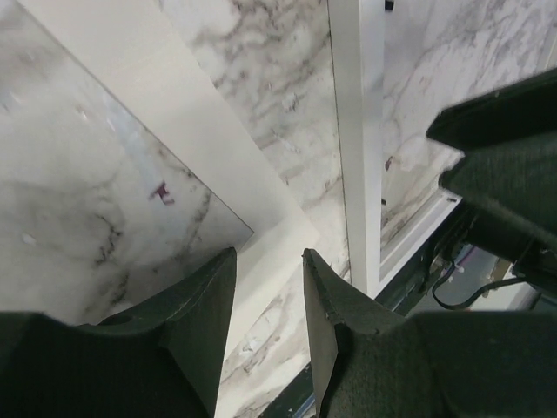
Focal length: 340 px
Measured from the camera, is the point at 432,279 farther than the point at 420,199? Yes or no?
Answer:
Yes.
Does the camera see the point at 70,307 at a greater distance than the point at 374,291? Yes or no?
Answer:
No.
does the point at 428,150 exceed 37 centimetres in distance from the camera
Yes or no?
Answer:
No.
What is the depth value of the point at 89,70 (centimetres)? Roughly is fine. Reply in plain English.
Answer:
The distance from the camera to the point at 89,70 is 8 centimetres.
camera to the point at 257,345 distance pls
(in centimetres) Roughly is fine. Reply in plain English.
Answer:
From the viewpoint of this photo, the point at 257,345 is 21 centimetres away.
